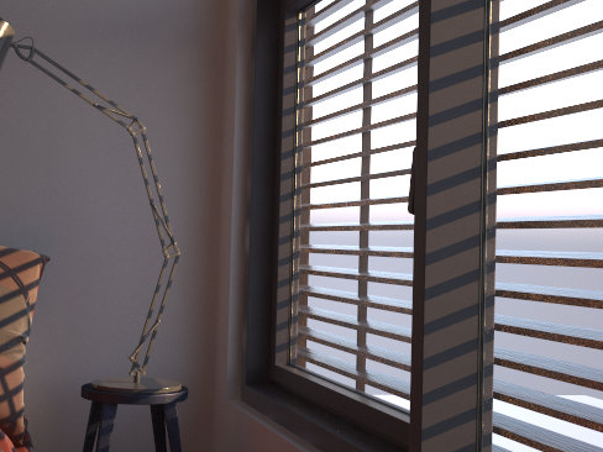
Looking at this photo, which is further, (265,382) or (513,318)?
(265,382)

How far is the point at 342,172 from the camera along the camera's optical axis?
316 centimetres

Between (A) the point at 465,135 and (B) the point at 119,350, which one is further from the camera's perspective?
(B) the point at 119,350

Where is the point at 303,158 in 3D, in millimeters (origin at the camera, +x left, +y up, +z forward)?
(-5, 218, 3538)

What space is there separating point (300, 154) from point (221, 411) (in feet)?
3.06

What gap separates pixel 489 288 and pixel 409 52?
28.3 inches

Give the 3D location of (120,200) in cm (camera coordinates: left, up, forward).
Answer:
(63, 9, 380)

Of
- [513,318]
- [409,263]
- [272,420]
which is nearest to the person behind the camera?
[513,318]

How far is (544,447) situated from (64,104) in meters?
2.28

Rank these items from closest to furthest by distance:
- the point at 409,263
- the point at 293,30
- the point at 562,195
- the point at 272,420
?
the point at 562,195 < the point at 409,263 < the point at 272,420 < the point at 293,30

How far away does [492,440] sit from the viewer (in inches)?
87.6

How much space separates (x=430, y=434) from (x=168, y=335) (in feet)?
5.72

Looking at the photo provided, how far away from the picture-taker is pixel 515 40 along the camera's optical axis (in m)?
2.17

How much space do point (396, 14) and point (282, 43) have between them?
91cm

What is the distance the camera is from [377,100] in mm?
2904

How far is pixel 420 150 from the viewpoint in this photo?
229cm

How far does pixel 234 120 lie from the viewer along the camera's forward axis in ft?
12.2

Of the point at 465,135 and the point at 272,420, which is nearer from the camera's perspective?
the point at 465,135

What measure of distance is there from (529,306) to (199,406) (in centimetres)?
200

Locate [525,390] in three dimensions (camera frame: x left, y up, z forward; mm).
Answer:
(-418, -308, 2103)

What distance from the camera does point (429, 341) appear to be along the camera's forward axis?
226cm

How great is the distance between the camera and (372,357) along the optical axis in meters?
2.88

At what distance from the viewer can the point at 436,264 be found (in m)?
2.27
